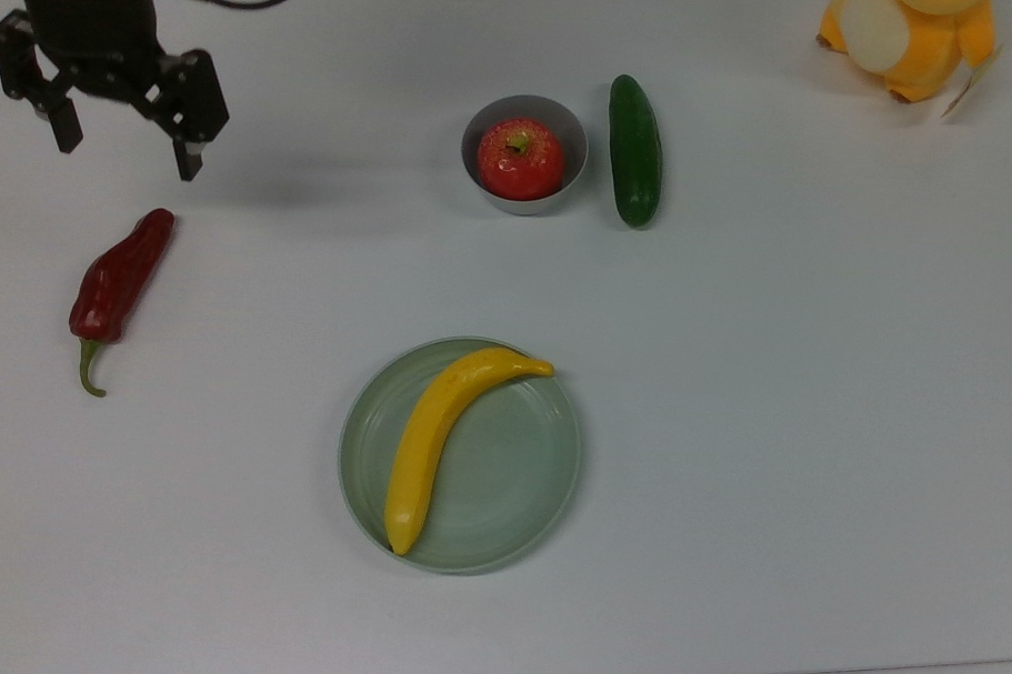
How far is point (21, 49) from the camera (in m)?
0.666
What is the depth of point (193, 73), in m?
0.657
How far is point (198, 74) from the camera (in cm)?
66.4
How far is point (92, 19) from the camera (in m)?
0.610
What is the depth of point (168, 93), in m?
0.690
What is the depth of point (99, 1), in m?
0.604
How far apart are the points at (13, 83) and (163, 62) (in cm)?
11.7
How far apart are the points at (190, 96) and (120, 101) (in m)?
0.057
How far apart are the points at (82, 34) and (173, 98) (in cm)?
8.4
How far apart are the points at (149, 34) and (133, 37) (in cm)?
1.3
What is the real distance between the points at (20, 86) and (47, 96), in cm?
1.9
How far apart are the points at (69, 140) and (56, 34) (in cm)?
13.3
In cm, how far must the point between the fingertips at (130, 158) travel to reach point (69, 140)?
4.3
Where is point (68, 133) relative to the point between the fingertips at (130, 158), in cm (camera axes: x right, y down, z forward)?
-4.1, -1.7, -1.0
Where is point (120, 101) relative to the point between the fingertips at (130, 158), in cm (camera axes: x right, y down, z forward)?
1.9, -3.3, -5.3
